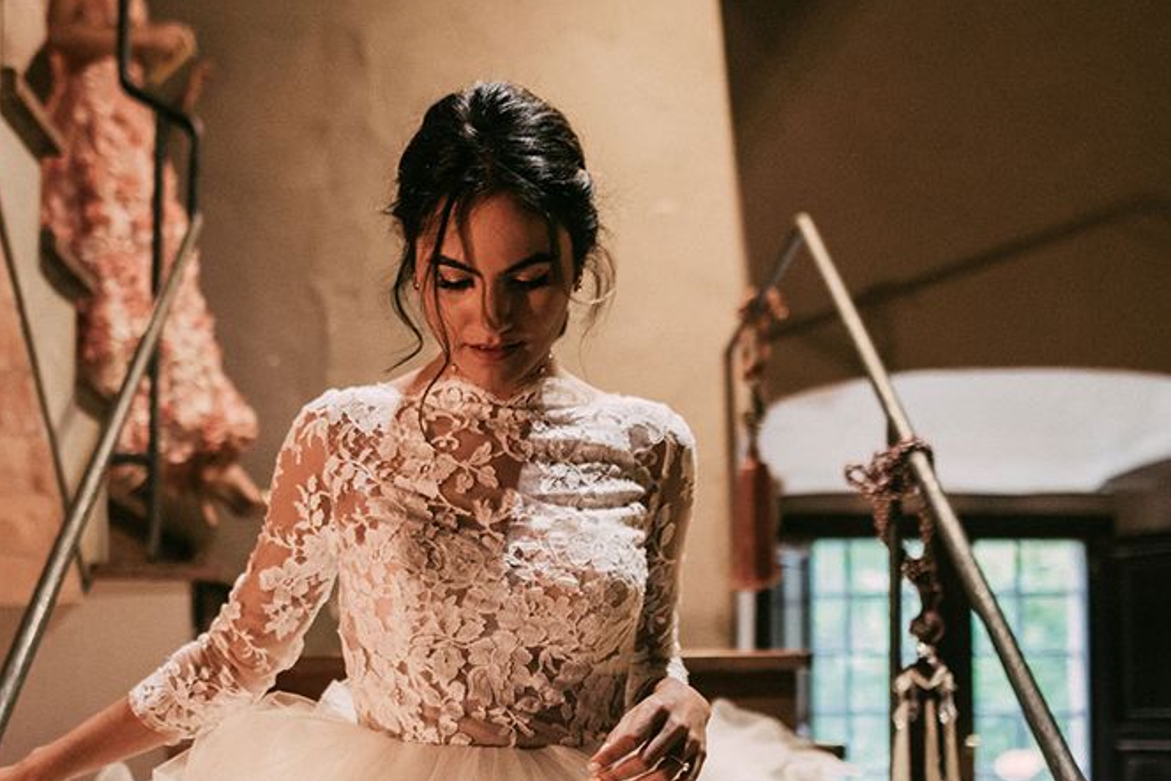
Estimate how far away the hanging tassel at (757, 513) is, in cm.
355.7
